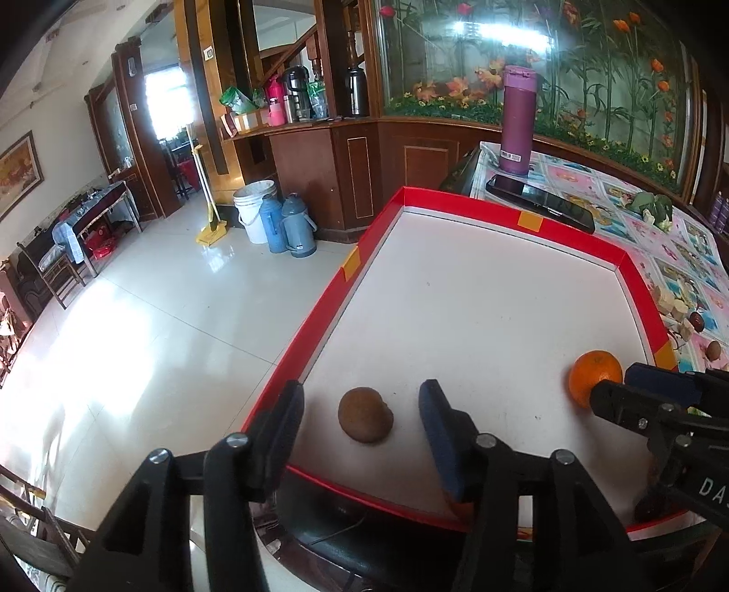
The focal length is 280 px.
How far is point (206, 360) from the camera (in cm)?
114.2
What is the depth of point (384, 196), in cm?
150.0
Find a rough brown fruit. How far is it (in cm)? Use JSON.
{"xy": [365, 415], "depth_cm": 11.7}
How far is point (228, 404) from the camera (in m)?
0.983
